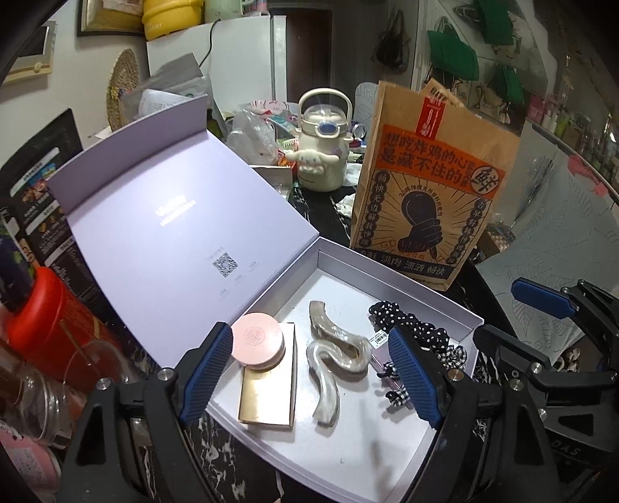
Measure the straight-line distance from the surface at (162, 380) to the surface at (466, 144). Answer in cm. Somewhere around 26.2 centimetres.
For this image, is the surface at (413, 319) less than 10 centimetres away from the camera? No
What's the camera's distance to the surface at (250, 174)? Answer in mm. Close to 272 millimetres.
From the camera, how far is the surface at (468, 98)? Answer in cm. 132.2 centimetres from the camera.
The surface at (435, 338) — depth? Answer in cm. 19.7 centimetres or so.
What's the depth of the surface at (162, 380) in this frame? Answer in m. Depth: 0.065 metres.
